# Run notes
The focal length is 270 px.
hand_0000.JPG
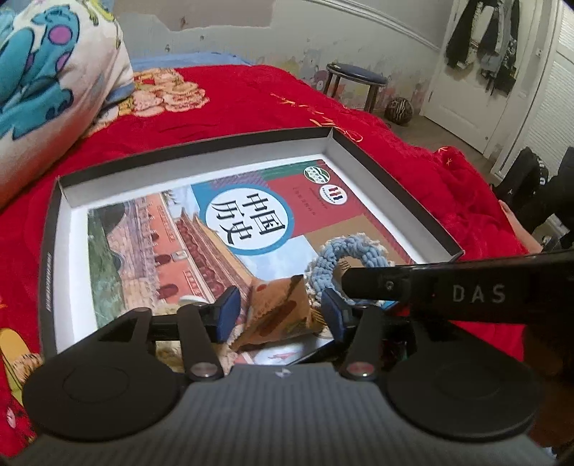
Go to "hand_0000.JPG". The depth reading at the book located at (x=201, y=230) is 0.219m.
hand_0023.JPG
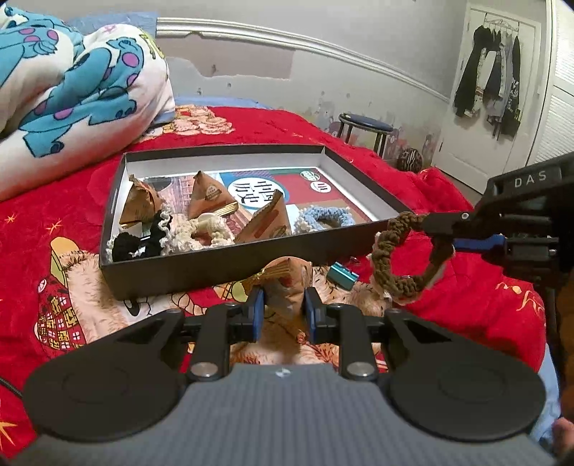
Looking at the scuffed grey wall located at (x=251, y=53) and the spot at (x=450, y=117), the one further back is the spot at (x=450, y=117).
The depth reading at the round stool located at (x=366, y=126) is 1.240m.
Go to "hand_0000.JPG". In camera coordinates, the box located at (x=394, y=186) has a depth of 0.263m.
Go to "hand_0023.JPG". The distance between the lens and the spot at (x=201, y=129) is 0.537m.
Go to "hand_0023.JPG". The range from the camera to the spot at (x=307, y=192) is 0.364m.
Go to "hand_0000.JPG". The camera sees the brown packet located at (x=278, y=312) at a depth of 0.144m.
